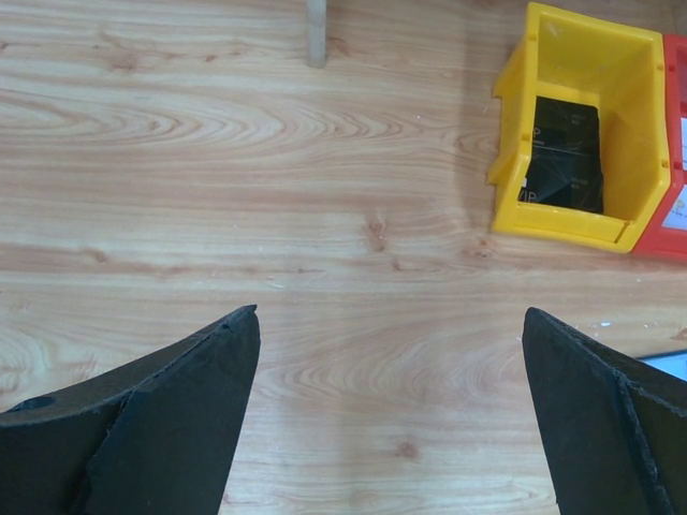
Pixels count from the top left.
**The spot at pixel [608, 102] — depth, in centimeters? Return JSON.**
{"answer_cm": 41.0}

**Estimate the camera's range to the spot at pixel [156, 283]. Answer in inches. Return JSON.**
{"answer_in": 14.3}

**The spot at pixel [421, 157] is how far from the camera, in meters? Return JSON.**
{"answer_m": 0.402}

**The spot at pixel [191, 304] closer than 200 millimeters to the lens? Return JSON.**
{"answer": false}

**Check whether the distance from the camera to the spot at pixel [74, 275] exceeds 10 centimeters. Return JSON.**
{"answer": true}

